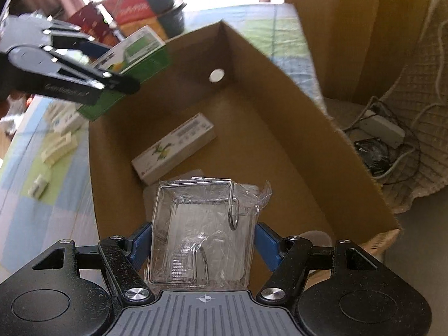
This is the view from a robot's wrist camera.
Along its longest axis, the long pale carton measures 12.8 cm.
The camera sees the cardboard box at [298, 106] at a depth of 21.1 cm.
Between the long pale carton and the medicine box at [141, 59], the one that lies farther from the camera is the long pale carton.
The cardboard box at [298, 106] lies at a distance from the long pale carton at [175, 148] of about 17.8 cm.
